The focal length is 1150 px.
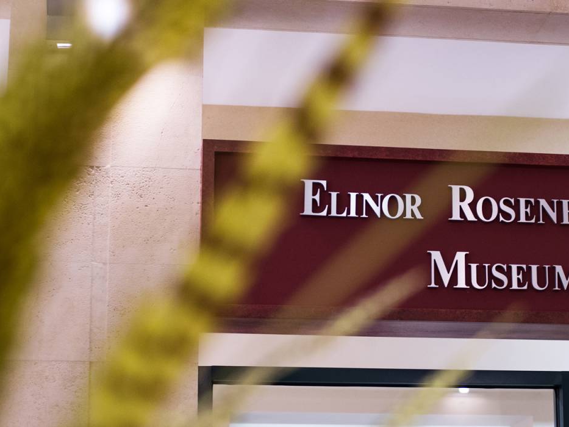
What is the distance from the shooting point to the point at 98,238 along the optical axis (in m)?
4.19

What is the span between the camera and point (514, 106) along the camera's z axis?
0.20 meters

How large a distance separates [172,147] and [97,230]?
0.43 metres

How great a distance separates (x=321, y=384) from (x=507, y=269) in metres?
0.83

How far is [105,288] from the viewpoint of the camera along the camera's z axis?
406 centimetres

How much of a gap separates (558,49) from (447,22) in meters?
1.42

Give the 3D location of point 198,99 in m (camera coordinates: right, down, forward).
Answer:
(-0.33, -0.44, 4.39)

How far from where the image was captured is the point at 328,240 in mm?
4225

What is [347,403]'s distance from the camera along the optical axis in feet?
14.4

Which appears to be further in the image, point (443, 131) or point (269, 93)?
point (443, 131)

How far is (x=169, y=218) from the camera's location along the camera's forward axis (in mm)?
3437

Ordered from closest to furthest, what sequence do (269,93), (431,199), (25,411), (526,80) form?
(431,199)
(269,93)
(25,411)
(526,80)

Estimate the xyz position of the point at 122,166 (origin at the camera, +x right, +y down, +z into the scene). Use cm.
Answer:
(-60, -18, 432)

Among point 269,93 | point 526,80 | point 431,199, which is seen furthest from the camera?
point 526,80

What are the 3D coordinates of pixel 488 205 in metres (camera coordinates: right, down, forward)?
(0.78, -0.03, 4.36)

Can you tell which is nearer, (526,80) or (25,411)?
(25,411)

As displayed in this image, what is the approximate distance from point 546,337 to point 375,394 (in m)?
0.73

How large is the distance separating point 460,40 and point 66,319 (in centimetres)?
258

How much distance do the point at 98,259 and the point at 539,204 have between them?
5.49 ft

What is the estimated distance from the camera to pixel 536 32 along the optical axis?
4614 mm

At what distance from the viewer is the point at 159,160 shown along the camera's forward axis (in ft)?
13.9

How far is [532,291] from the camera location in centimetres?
429

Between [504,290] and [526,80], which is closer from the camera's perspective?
[504,290]
